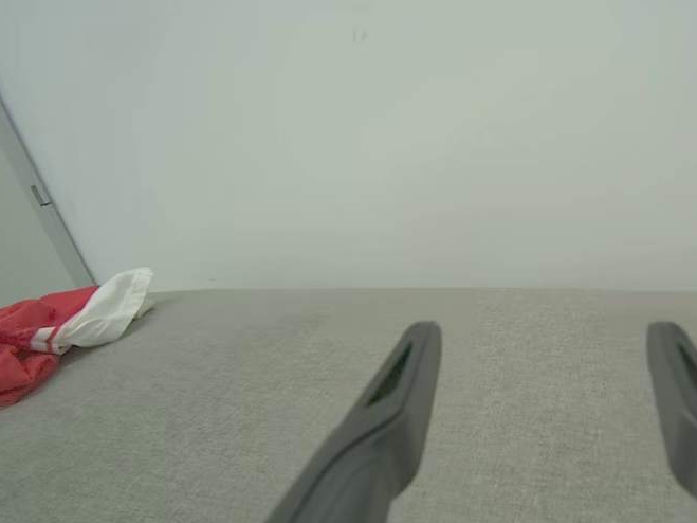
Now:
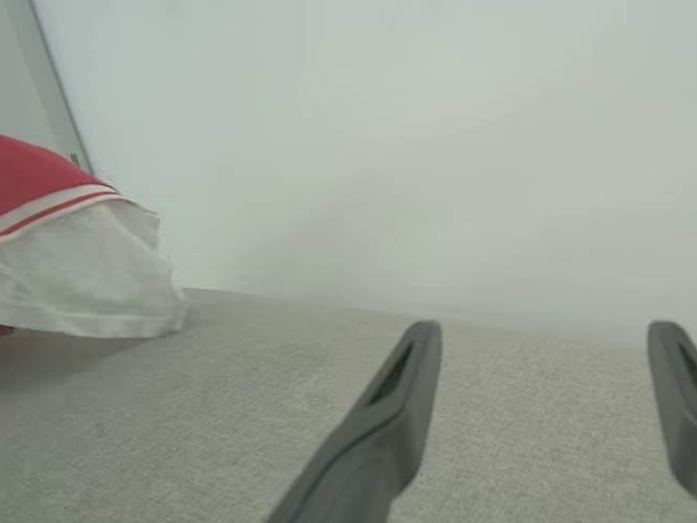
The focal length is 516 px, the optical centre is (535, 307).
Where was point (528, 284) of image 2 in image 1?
[472, 254]
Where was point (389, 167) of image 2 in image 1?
[341, 168]
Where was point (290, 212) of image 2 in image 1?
[253, 216]
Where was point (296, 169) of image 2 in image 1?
[255, 177]
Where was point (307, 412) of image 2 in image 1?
[319, 354]
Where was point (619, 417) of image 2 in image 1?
[545, 327]
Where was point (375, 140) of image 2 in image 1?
[326, 145]
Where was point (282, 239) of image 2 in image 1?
[248, 241]
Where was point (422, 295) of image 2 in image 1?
[382, 276]
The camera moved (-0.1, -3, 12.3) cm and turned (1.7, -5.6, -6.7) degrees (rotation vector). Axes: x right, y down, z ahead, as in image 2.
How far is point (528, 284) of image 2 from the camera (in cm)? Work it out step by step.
Same point in image 1: (472, 254)
Lens distortion: small
Without the rotation = (472, 254) rotated by (-1.7, 5.6, 6.7) degrees = (528, 266)
Disparity in y = 266 - 284 = -18 px
Pixels from centre = 266 - 307 = -41 px
Depth = (focal length × move down - pixels from centre × move ahead) / disparity = (516 × (-3) - (-41) × 12.3) / (-18) = (-1548 - (-504.3)) / (-18) = -1043.7 / (-18) = 58.0 cm
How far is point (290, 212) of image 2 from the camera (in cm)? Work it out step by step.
Same point in image 1: (253, 216)
Lens distortion: small
Without the rotation = (253, 216) rotated by (-1.7, 5.6, 6.7) degrees = (327, 208)
Disparity in x = 327 - 290 = 37 px
Pixels from centre = 327 - 535 = -208 px
Depth = (focal length × move right - pixels from centre × move ahead) / disparity = (516 × (-0.1) - (-208) × 12.3) / 37 = (-51.6 - (-2558.4)) / 37 = 2506.8 / 37 = 67.8 cm
